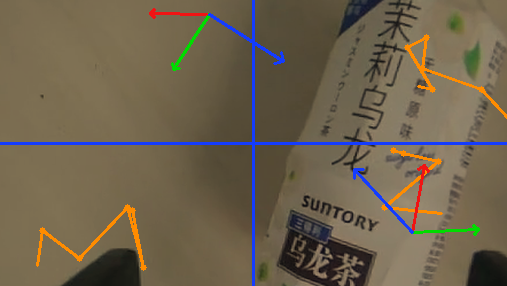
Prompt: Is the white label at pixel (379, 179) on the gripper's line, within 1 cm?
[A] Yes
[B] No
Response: B

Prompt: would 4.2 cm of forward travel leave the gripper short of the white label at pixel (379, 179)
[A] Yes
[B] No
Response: A

